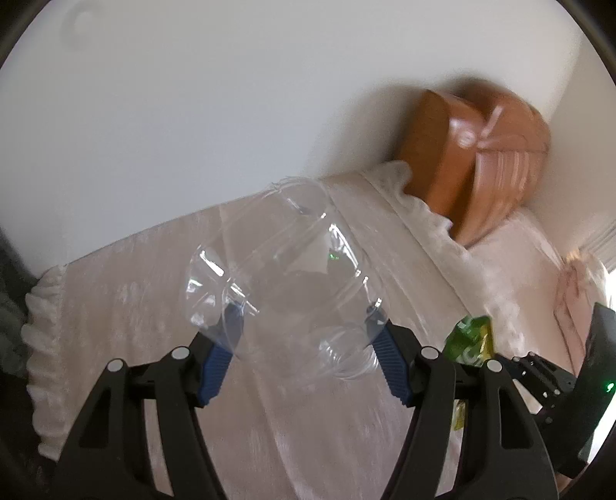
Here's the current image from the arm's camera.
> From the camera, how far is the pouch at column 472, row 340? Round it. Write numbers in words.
Thirteen centimetres
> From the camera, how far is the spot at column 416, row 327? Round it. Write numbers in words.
Twenty-five centimetres
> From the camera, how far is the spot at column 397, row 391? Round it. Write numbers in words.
Seven centimetres
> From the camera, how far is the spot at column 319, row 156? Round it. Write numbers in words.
Thirty-six centimetres
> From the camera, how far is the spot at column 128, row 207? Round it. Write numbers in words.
Twenty-seven centimetres
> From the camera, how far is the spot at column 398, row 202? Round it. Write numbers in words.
Thirty-six centimetres
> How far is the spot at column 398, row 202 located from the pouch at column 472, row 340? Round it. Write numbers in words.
Twenty-eight centimetres
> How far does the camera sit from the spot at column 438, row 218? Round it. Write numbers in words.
Thirty-four centimetres
